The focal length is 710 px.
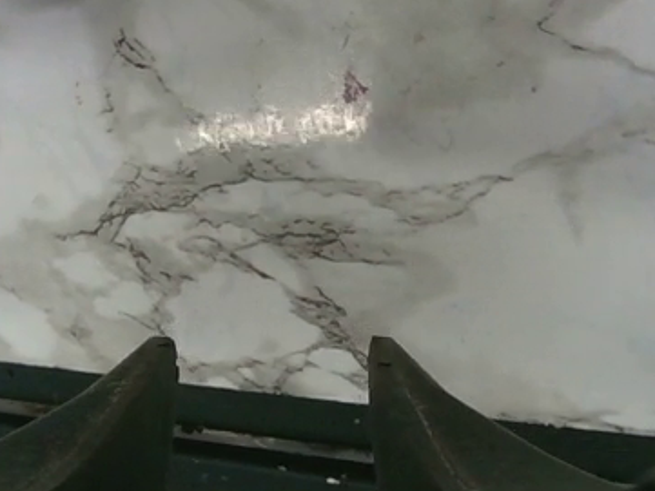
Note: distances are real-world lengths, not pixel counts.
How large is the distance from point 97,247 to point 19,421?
122 millimetres

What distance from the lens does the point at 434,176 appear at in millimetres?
200

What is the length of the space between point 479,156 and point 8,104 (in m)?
0.156

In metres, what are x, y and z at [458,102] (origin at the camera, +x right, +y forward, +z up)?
(0.034, 0.188, 0.037)

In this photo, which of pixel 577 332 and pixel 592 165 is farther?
pixel 577 332

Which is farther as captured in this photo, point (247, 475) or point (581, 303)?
point (247, 475)

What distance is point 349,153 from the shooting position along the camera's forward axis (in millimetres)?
205

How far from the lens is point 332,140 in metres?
0.205

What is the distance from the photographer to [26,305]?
27.8 cm

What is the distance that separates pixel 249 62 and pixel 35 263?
124 mm

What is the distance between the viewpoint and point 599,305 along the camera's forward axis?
201mm

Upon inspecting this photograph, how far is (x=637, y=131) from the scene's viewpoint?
6.99 inches

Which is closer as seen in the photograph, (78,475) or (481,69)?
(78,475)

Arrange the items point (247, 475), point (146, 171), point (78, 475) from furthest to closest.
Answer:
point (247, 475) > point (146, 171) > point (78, 475)

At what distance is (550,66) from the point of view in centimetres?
17.7

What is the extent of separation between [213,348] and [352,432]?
0.059 meters

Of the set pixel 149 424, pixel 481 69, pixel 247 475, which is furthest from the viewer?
pixel 247 475

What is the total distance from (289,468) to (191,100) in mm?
147

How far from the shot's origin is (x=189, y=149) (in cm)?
22.1

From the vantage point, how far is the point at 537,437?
8.96 inches

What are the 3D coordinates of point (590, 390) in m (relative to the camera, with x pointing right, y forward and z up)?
(0.078, 0.214, -0.043)

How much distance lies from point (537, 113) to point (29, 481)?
0.150m

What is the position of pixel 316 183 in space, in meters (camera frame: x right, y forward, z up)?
(-0.003, 0.212, 0.018)
